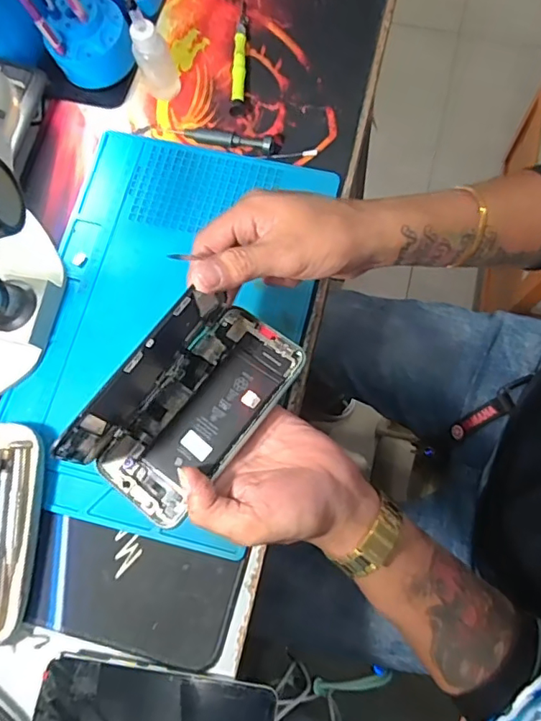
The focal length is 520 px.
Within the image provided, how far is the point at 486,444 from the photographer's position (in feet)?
1.779

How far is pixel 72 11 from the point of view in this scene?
464 millimetres

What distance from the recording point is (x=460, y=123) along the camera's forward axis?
4.596ft

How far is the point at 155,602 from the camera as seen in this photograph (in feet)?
1.361

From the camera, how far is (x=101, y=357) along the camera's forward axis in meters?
0.473

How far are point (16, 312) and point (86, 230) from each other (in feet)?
0.325

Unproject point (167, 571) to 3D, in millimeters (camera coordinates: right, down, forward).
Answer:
(-78, 164, 418)

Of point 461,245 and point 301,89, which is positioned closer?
point 461,245

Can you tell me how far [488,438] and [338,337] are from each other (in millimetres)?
198

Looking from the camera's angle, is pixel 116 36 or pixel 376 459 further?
pixel 376 459

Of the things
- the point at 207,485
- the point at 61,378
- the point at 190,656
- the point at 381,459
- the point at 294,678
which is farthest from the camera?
the point at 381,459

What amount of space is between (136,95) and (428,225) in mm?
332

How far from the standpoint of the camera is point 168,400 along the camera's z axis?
1.221 ft

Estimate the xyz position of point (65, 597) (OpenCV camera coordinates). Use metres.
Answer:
(-0.157, 0.183, 0.424)

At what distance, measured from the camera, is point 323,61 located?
0.505 m

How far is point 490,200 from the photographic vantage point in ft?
1.161

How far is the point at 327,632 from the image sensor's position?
595 mm

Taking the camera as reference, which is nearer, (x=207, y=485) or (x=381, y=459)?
(x=207, y=485)

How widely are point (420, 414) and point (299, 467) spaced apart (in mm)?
297

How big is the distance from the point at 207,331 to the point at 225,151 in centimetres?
19.9

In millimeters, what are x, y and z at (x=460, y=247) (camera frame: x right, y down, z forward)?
(134, -79, 354)

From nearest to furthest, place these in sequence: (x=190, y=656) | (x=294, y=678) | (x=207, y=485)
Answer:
1. (x=207, y=485)
2. (x=190, y=656)
3. (x=294, y=678)

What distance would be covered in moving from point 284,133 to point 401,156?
107.4 centimetres
